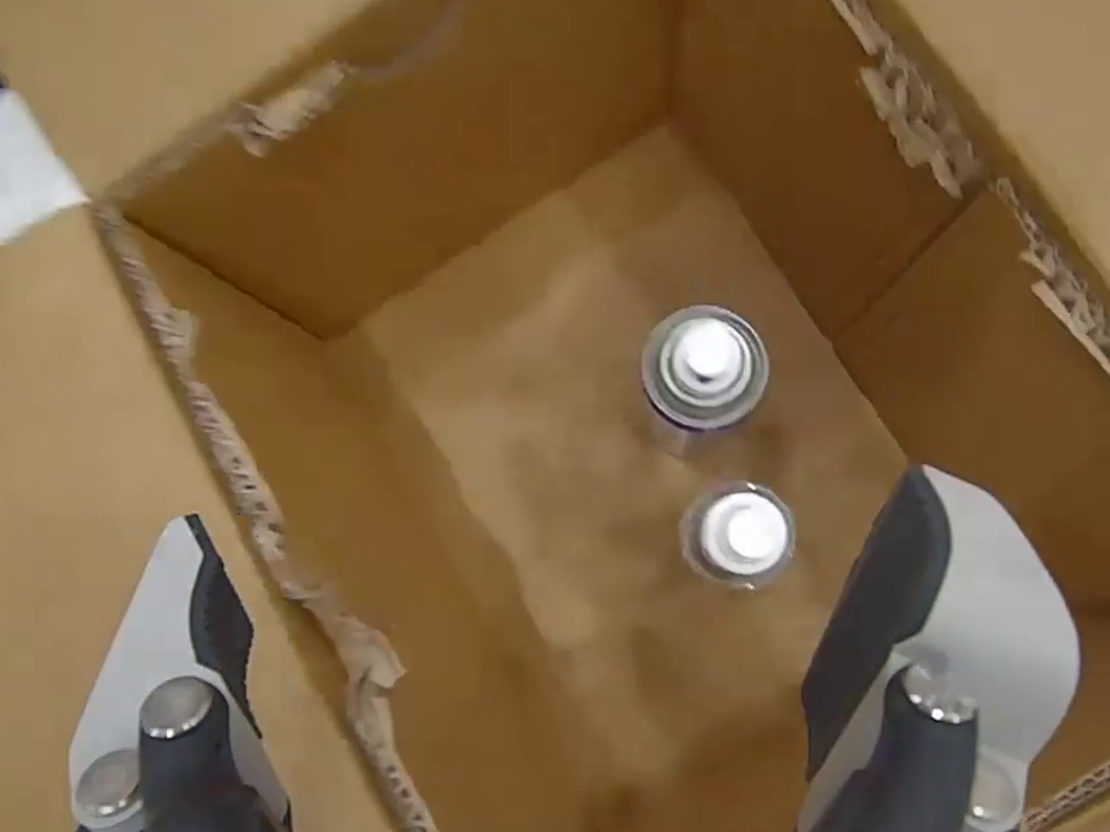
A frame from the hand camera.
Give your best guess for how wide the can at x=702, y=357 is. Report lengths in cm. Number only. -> 4.5
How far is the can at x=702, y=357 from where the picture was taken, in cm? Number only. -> 23.1
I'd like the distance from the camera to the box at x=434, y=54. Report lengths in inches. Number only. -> 9.1
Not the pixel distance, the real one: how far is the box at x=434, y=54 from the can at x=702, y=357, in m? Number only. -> 0.141
